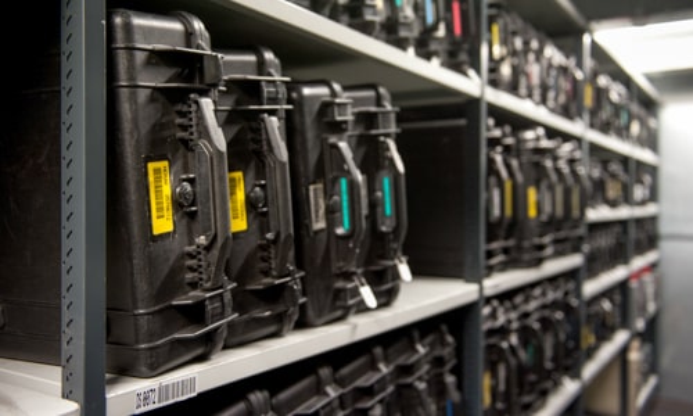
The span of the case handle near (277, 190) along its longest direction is twenty centimetres.
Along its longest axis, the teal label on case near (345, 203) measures eight centimetres.
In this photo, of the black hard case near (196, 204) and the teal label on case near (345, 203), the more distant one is the teal label on case.
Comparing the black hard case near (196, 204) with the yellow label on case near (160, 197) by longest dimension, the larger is the black hard case.
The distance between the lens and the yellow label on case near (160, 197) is one hundred twenty-one centimetres.
